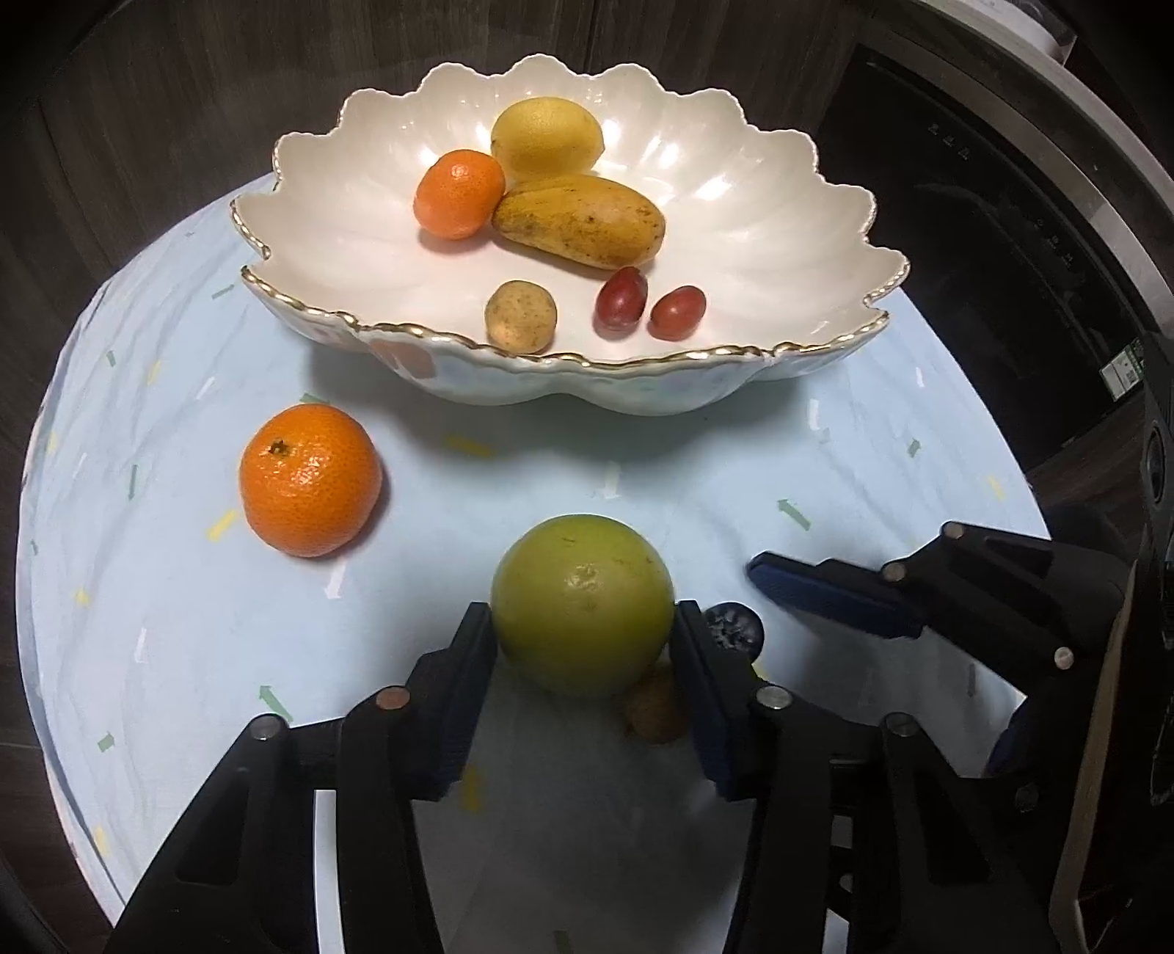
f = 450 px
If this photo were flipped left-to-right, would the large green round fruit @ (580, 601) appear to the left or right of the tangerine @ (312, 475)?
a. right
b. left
b
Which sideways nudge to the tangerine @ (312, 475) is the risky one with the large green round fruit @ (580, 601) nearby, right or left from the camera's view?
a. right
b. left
a
